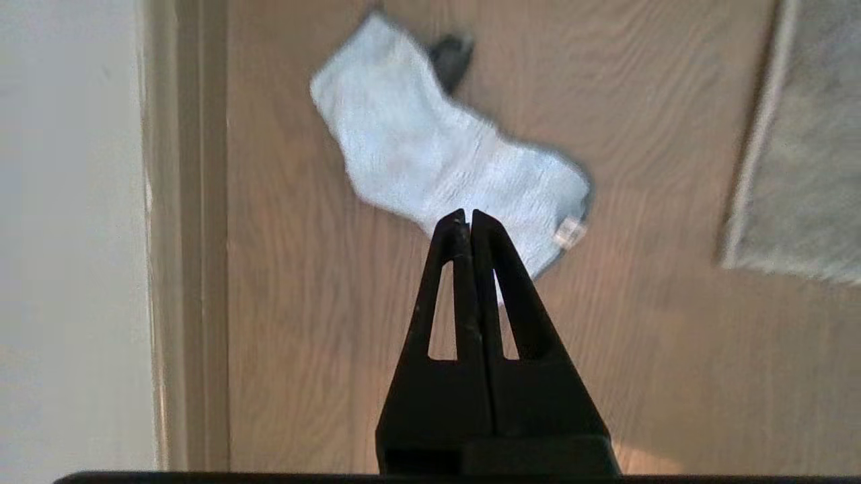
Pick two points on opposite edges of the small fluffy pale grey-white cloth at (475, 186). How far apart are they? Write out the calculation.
True span ≈ 22.1 cm
Opposite edges: (322, 67), (560, 252)
Apparent span = sqrt((560 - 322)^2 + (252 - 67)^2) = 301 px
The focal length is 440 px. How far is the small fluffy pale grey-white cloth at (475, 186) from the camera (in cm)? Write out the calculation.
Depth = focal length * true span / apparent span = 440 * 22.1 / 301 = 32.3 cm
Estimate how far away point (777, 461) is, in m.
0.365
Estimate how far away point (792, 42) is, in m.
0.286
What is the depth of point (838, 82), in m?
0.286
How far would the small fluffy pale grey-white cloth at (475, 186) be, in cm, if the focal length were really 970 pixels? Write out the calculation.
Depth = focal length * true span / apparent span = 970 * 22.1 / 301 = 71.2 cm
